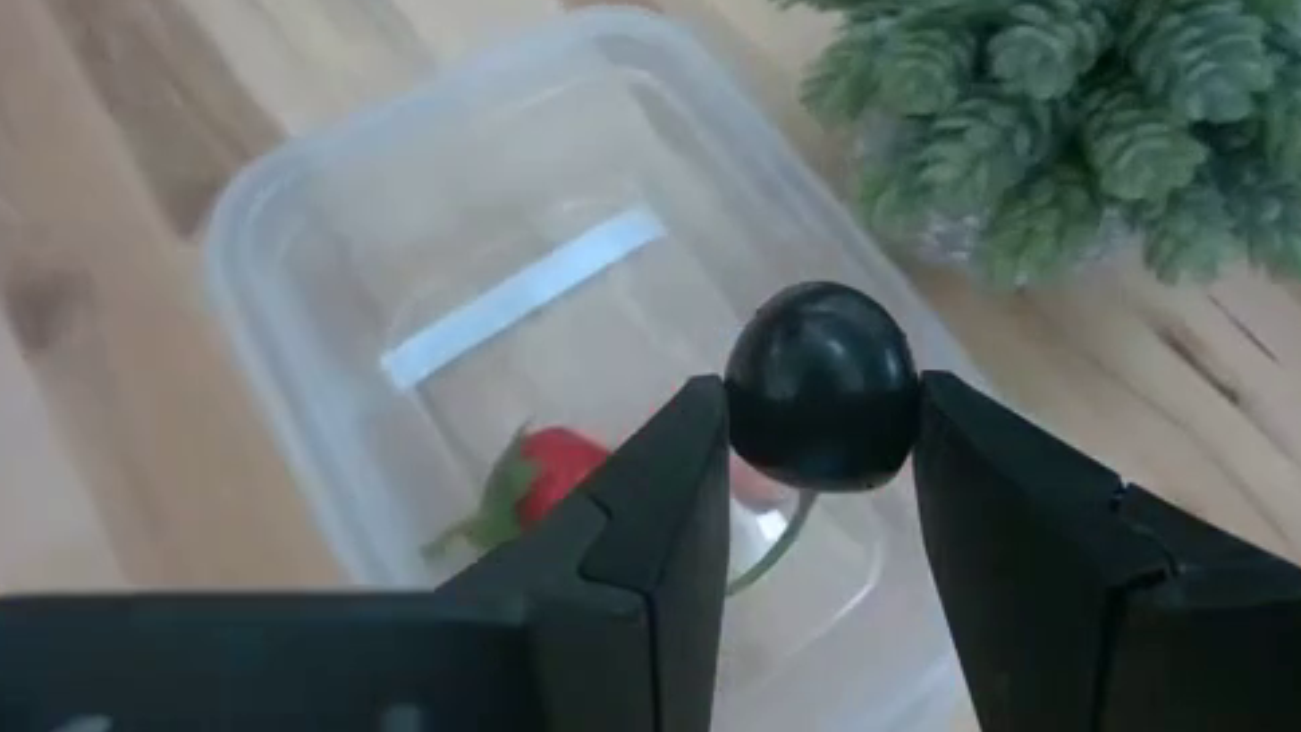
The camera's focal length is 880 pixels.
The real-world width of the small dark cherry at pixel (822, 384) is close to 2.3 cm.
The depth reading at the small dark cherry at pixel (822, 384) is 10.1 cm.
